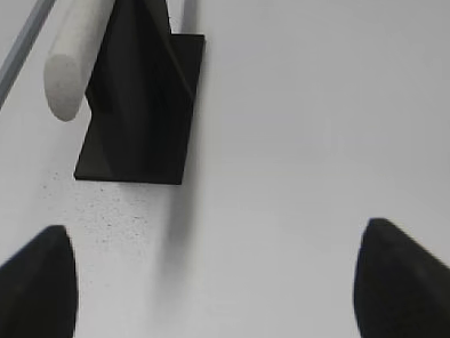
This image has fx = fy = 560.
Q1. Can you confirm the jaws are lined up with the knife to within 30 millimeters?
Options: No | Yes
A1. No

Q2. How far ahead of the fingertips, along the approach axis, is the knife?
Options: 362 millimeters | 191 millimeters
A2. 191 millimeters

